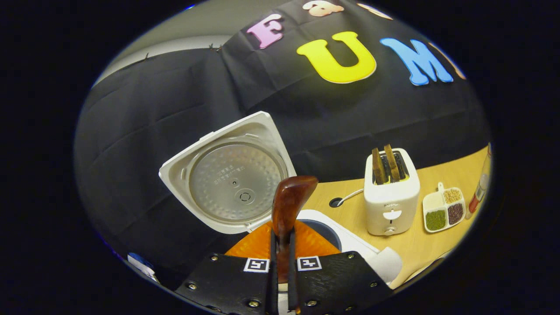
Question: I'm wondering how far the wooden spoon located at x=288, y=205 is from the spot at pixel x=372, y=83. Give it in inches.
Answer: 25.7

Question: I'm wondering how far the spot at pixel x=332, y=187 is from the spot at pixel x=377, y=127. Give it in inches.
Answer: 14.6

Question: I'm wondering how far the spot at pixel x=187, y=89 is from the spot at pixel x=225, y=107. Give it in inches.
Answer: 13.3

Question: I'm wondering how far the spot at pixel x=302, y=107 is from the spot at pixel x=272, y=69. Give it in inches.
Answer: 12.0

